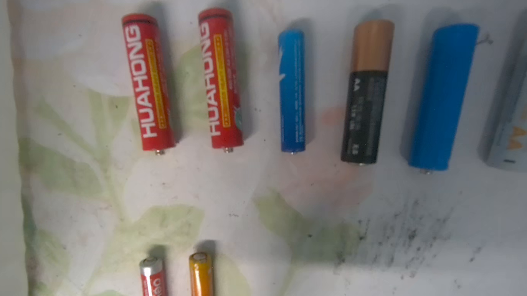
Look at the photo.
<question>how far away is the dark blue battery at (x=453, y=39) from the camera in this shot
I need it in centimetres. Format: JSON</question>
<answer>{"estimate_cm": 9.2}</answer>
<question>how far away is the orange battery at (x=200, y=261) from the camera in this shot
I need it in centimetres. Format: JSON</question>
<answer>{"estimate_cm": 11.8}</answer>
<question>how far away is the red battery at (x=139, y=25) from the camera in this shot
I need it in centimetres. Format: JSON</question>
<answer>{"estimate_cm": 9.6}</answer>
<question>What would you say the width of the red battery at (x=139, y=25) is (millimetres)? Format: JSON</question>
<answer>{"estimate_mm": 13}</answer>
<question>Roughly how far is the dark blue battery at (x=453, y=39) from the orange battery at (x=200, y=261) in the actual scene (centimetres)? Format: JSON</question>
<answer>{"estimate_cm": 12.8}</answer>
